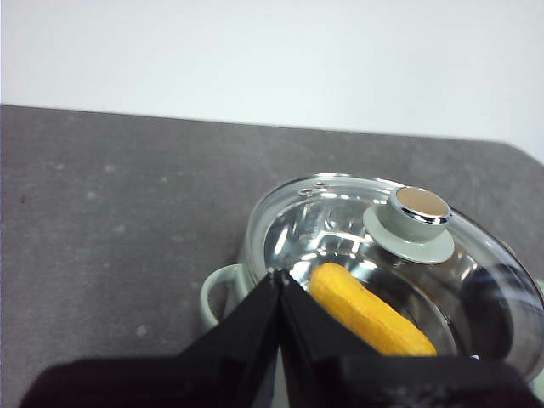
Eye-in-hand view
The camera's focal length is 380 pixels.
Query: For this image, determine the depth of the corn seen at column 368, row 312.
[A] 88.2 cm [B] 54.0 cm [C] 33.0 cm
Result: [C] 33.0 cm
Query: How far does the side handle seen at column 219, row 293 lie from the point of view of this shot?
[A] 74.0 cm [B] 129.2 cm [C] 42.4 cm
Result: [C] 42.4 cm
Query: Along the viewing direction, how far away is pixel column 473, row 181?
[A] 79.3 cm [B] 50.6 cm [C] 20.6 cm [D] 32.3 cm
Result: [A] 79.3 cm
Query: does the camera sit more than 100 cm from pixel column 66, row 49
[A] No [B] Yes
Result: [A] No
